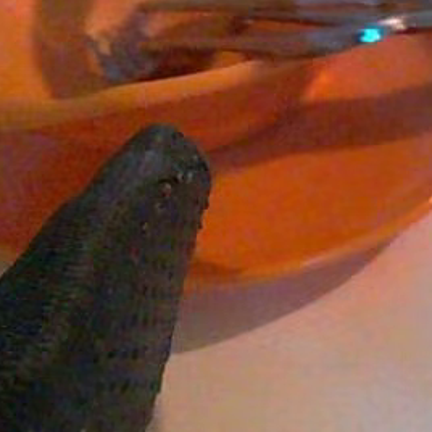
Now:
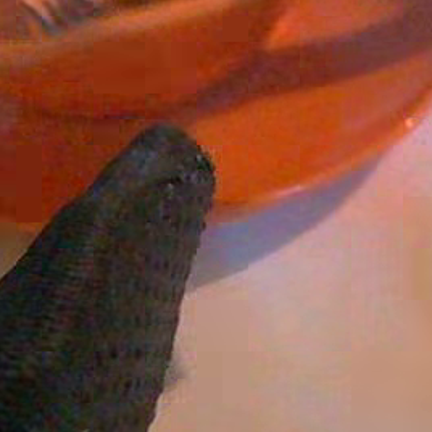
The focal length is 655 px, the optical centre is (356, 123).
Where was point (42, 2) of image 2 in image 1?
[104, 34]
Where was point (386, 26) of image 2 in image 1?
[425, 89]
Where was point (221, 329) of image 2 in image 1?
[209, 394]
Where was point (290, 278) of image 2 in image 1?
[285, 349]
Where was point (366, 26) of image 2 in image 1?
[406, 87]
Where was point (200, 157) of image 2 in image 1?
on the gripper
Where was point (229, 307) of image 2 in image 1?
[221, 371]
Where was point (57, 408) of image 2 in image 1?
on the gripper
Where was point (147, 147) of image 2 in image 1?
on the gripper
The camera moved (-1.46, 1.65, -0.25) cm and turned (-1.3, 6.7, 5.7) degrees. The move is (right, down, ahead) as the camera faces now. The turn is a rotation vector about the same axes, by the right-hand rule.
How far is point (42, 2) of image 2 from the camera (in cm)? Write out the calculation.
Same point in image 1: (104, 34)
Lens distortion: small
Corrected for the turn = (104, 34) rotated by (1.3, -6.7, -5.7) degrees = (2, 44)
Parallax in y = 44 − 2 = 42 px
Pixels from centre = 44 − 123 = -79 px
Depth = (focal length × move down − pixels from centre × move ahead) / parallax = (655 × 1.65 − (-79) × (-0.25)) / 42 = (1080.75 − 19.75) / 42 = 1061 / 42 = 25.3 cm
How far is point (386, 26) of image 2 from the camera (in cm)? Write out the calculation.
Same point in image 1: (425, 89)
Lens distortion: small
Corrected for the turn = (425, 89) rotated by (1.3, -6.7, -5.7) degrees = (344, 71)
Parallax in y = 71 − 26 = 45 px
Pixels from centre = 71 − 123 = -52 px
Depth = (focal length × move down − pixels from centre × move ahead) / parallax = (655 × 1.65 − (-52) × (-0.25)) / 45 = (1080.75 − 13) / 45 = 1067.75 / 45 = 23.7 cm
